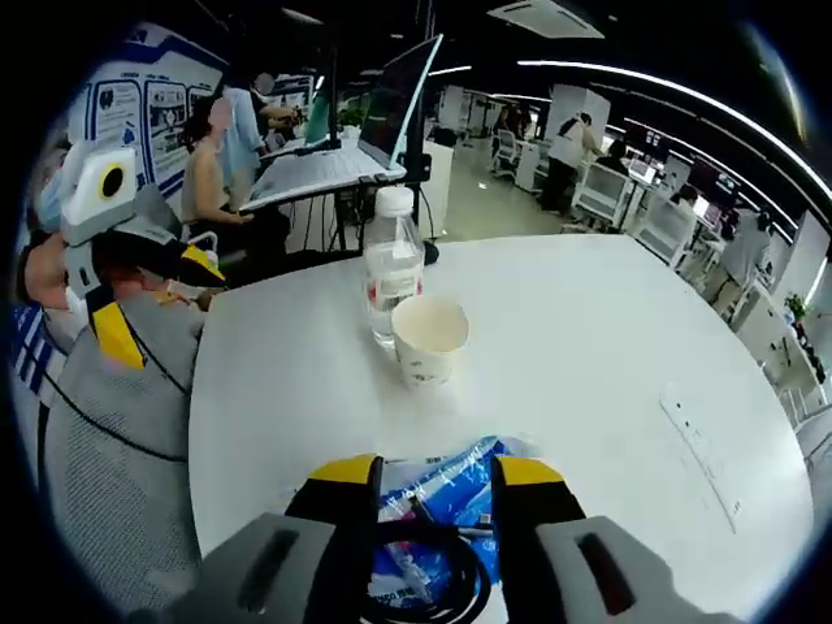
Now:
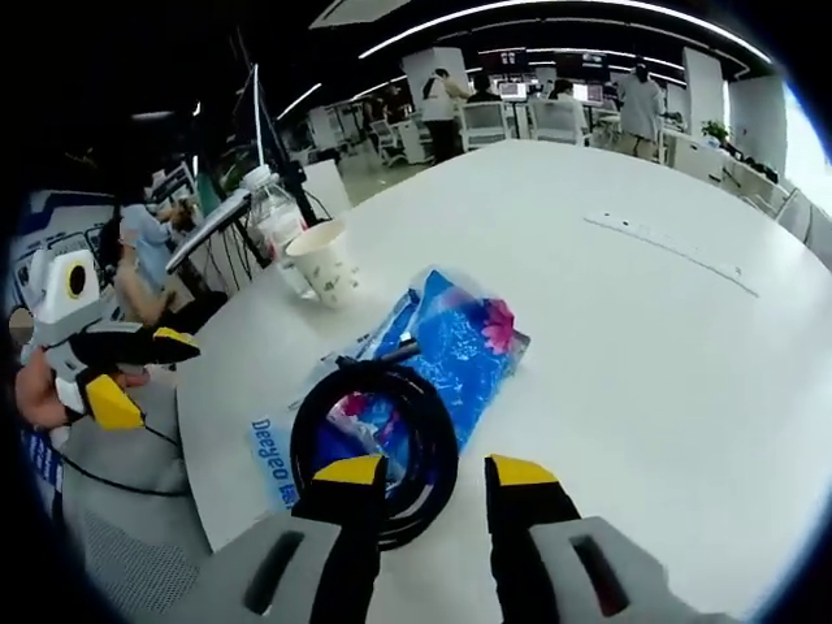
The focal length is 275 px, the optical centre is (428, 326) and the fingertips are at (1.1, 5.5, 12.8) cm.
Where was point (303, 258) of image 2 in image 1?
[411, 349]
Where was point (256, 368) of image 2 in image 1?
[300, 402]
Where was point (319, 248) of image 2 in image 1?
[433, 353]
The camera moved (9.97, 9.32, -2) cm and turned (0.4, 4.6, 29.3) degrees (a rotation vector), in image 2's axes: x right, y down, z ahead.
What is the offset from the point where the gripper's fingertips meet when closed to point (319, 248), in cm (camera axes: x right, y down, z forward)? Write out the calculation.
Match in image 1: (433, 353)
Lens distortion: too large to triangulate
Depth ≈ 23.5 cm
Right of the camera ≈ -10.2 cm
Down from the camera ≈ -7.3 cm
From the fingertips = (right, down, depth) - fingertips = (-10.2, -7.3, 23.5) - (1.1, 5.5, 12.8) = (-11.3, -12.8, 10.7) cm
Is that point where the fingertips would close? no
